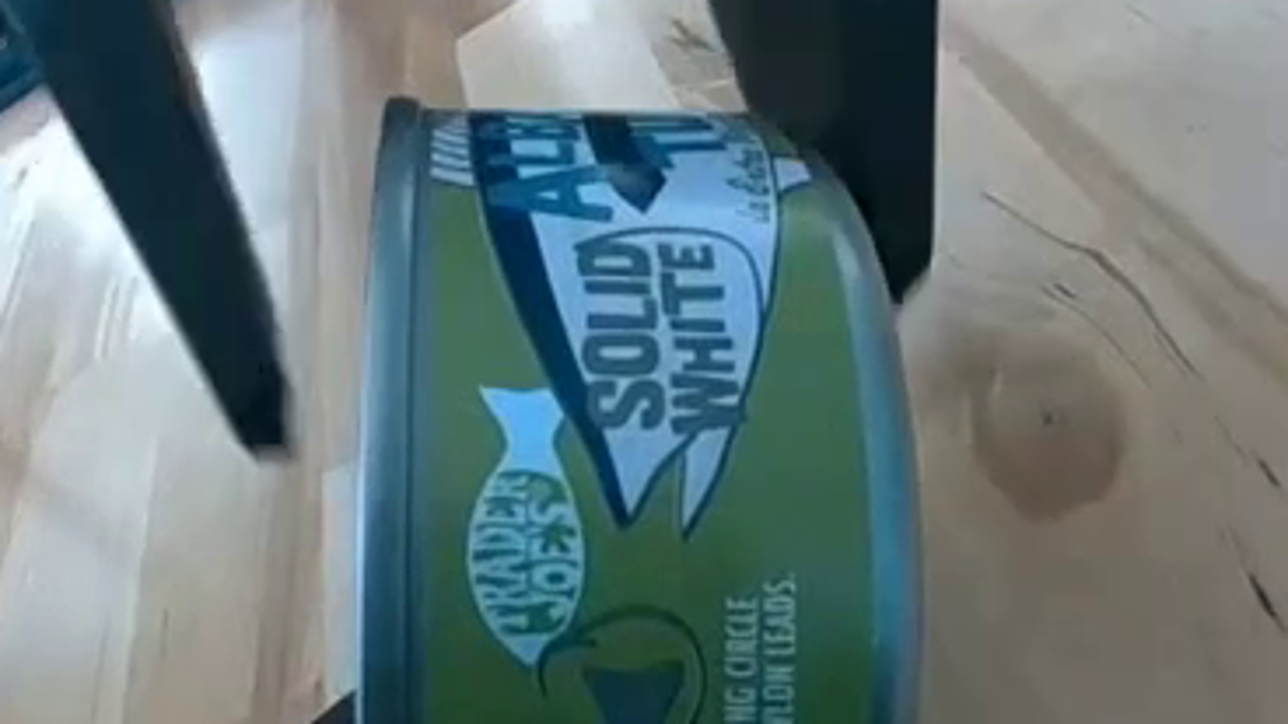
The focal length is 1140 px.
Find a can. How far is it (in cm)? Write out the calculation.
Pixel: (642, 491)
Edge pixels: (362, 589), (915, 589)
Size in the image = 915 − 362 = 553 px
Physical size ≈ 3.4 cm
Distance = focal length × physical size ÷ size in the image = 1140 × 3.4 ÷ 553 = 7.0 cm
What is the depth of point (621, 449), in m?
0.069
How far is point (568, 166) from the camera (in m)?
0.077
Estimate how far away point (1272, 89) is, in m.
0.155
